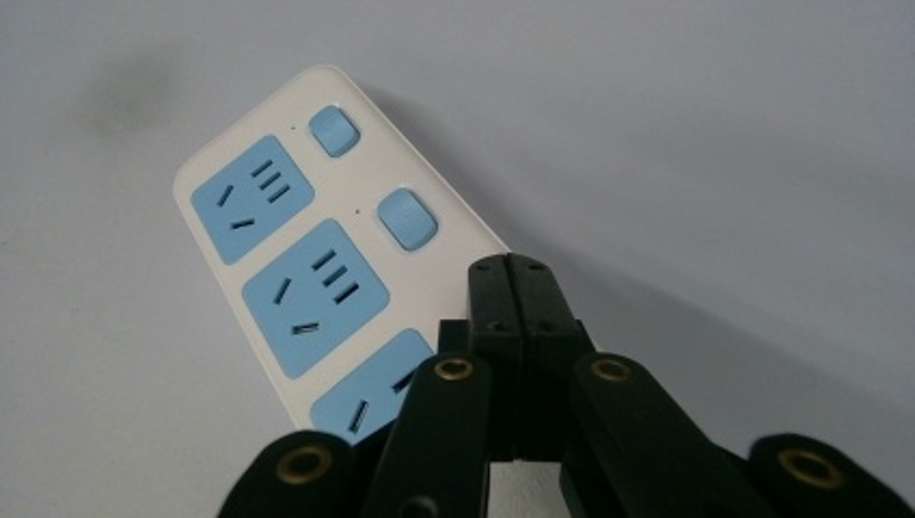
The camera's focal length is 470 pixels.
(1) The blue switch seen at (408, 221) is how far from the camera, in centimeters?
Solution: 12.8 centimeters.
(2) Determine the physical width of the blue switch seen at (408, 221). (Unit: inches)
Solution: 0.5 inches.
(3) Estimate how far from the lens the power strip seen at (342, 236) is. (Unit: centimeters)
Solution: 13.2 centimeters.
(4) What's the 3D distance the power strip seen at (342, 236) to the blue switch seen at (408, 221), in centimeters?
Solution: 2.0 centimeters.
